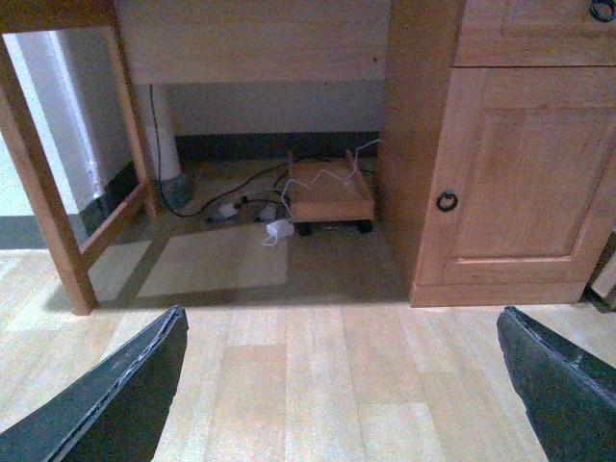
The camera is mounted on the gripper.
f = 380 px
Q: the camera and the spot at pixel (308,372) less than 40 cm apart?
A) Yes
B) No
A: B
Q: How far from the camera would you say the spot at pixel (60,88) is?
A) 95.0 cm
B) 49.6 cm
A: A
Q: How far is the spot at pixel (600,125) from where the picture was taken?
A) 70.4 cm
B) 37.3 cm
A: A
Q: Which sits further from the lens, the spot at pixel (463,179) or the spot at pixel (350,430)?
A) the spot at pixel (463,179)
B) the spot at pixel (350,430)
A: A
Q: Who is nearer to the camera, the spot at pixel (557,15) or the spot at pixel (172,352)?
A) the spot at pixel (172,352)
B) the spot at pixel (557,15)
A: A
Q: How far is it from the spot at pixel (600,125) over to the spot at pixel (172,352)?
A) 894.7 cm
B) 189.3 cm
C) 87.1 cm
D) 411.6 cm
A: C
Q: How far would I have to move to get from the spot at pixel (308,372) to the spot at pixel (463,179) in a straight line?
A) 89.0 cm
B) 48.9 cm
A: B
